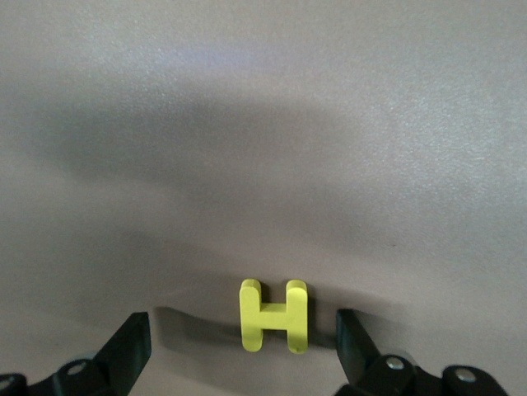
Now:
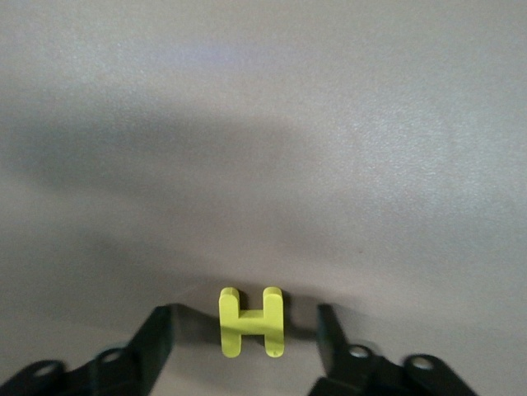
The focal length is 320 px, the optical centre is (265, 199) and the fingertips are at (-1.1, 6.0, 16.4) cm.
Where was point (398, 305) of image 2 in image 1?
[436, 306]
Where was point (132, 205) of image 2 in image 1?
[151, 191]
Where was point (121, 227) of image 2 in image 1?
[140, 214]
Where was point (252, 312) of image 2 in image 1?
[274, 306]
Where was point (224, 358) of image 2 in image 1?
[243, 353]
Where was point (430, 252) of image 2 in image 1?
[474, 247]
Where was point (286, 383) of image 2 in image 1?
[310, 381]
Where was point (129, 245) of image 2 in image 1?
[148, 232]
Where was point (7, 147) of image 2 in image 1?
[29, 131]
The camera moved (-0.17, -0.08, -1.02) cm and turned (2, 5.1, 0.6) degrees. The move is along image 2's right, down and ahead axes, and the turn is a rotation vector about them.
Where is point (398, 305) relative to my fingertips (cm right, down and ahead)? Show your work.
Same point in image 1: (436, 306)
Lens distortion: small
With the camera's turn undone = (436, 306) rotated by (-2, -5.1, -0.6) degrees = (404, 312)
Shift in y = 312 − 305 = 7 px, too small to triangulate
Estimated depth ≈ 15.1 cm
Right of the camera ≈ 6.4 cm
Down from the camera ≈ 5.1 cm
Offset = (right, down, depth) − fingertips = (6.4, 5.1, 15.1) − (-1.1, 6.0, 16.4) = (7.5, -0.9, -1.3) cm
Between the fingers? no
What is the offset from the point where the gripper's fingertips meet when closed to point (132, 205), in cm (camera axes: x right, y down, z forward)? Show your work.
Same point in image 1: (151, 191)
Lens distortion: small
With the camera's turn undone = (151, 191) rotated by (-2, -5.1, -0.6) degrees = (118, 203)
Shift in x = 118 − 132 = -14 px
Pixels from centre = 118 − 265 = -147 px
Depth = (focal length × move right − pixels from centre × move ahead) ÷ shift = (320 × (-0.17) − (-147) × (-1.02)) ÷ (-14) = (-54.4 − 149.94) ÷ (-14) = -204.34 ÷ (-14) = 14.6 cm
Right of the camera = (x − centre x) × depth ÷ focal length = (132 − 265) × 14.6 ÷ 320 = -6.1 cm
Down from the camera = (y − centre y) × depth ÷ focal length = (205 − 199) × 14.6 ÷ 320 = 0.3 cm
Offset = (right, down, depth) − fingertips = (-6.1, 0.3, 14.6) − (-1.1, 6.0, 16.4) = (-5.0, -5.7, -1.8) cm
Between the fingers? no
